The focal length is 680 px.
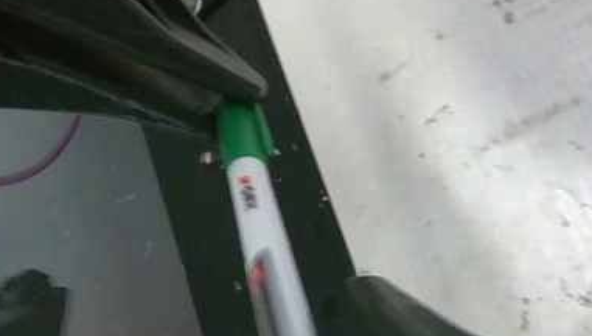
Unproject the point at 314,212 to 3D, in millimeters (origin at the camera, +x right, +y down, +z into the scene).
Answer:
(10, 26, 396)

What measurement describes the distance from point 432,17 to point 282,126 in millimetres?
111

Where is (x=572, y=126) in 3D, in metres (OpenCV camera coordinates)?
(0.117, -0.017, 0.306)

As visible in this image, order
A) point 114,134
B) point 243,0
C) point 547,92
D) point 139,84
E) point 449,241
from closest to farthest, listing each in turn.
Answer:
point 139,84 < point 547,92 < point 449,241 < point 243,0 < point 114,134

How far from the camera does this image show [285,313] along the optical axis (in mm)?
135

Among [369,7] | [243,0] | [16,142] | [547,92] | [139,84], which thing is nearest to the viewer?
[139,84]

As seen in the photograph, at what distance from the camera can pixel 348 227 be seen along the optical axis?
380 mm

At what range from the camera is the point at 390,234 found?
14.31 inches

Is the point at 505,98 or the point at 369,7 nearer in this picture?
the point at 505,98

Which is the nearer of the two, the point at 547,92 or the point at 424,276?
the point at 547,92

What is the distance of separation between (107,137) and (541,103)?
33.6cm

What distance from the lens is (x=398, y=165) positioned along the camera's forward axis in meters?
0.362

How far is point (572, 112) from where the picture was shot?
0.306 metres

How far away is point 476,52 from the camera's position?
0.335 metres

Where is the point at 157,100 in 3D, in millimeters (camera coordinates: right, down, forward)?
(-40, -19, 193)

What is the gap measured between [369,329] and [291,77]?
29.8 centimetres

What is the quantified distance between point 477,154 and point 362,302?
0.717 ft

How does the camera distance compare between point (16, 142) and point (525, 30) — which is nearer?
point (525, 30)

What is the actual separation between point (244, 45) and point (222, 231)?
120 millimetres

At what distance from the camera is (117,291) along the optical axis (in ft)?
1.706

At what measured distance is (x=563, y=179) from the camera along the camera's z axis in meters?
0.308

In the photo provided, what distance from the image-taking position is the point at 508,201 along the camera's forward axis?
0.323 metres

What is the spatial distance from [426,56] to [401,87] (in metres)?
0.020
